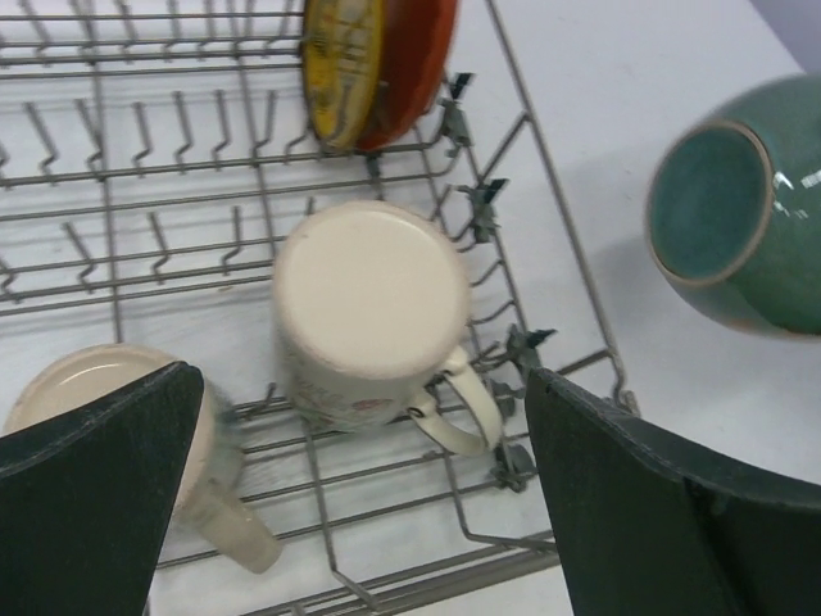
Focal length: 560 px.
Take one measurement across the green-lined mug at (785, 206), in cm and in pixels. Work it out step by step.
Physical size ≈ 13.3 cm
Opposite edges: (785, 78), (785, 334)
Apparent size = 334 - 78 = 256 px
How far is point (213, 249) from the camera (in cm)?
40.8
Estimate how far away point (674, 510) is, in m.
0.07
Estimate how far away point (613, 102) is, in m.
0.57
